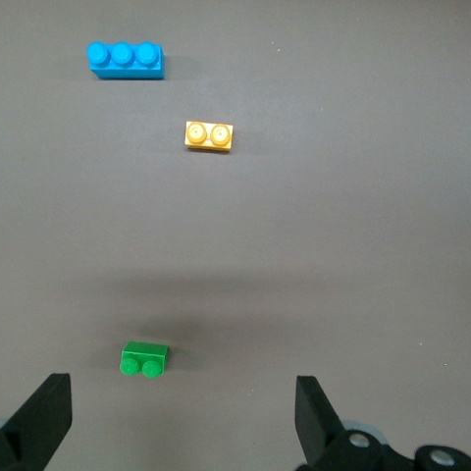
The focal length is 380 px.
**Question:** The yellow block sits on which side of the fingers, left or right? Return JSON.
**Answer:** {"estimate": "right"}

**Question:** From the tips of the fingers, how far is it to the blue brick near [122, 59], in millimetres? Return JSON.
**Answer:** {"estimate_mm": 439}

**Question:** Looking at the image, is the green two-stud brick near [143, 357] situated on the gripper's left or right? Return JSON.
**Answer:** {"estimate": "left"}

**Question:** How much approach distance remains between the fingertips and the yellow block, in millimetres? Return JSON.
**Answer:** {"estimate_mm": 351}

